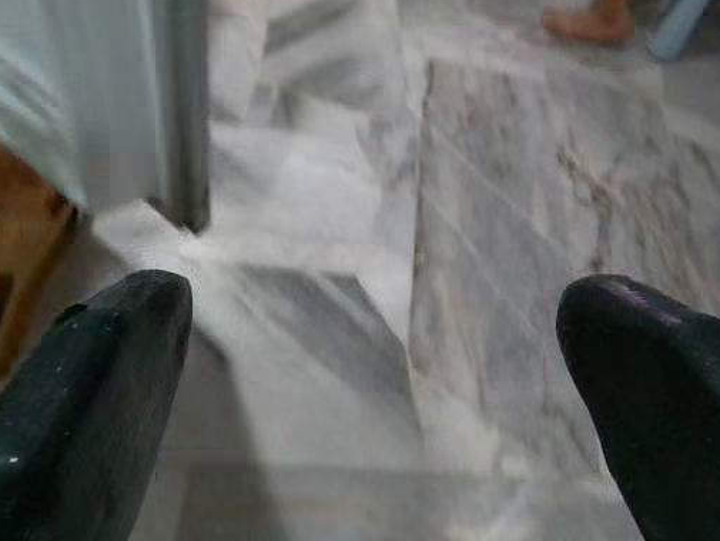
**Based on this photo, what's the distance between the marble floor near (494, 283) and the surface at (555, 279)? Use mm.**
126 mm.

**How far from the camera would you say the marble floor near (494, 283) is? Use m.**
1.024 m.

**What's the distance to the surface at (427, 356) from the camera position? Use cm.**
92.0 cm.

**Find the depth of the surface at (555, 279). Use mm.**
1063 mm.

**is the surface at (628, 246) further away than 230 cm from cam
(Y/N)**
N.

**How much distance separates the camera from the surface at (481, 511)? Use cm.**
81.3 cm.

